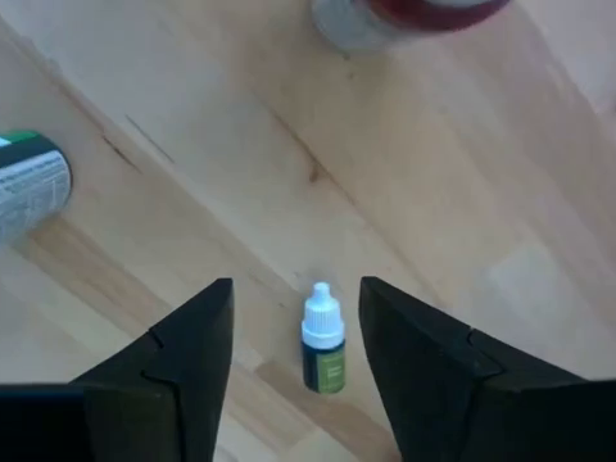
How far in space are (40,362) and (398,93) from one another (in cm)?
19.5

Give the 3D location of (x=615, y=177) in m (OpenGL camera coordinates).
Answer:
(0.122, 0.021, -0.179)

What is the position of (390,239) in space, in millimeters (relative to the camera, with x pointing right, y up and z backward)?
(34, -3, -178)

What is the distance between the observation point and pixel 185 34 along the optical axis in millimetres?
144

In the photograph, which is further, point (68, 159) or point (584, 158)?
point (584, 158)

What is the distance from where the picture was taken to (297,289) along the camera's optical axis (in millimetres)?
182

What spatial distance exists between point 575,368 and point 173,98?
21.8cm

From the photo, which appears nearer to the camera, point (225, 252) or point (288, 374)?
point (225, 252)

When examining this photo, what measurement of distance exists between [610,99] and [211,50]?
5.89 inches

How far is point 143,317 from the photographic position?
179mm

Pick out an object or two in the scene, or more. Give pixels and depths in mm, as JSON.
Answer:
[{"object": "tiny white-capped dropper bottle", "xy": [322, 340], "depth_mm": 172}]

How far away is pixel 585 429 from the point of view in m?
0.047

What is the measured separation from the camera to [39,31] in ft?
0.452

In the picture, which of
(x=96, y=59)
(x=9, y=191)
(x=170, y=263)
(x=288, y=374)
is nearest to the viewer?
(x=9, y=191)

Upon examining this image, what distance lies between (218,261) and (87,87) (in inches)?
3.28

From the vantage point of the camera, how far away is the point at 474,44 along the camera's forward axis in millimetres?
156

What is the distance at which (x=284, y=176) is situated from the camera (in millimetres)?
165

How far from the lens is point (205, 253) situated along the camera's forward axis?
17.2 centimetres
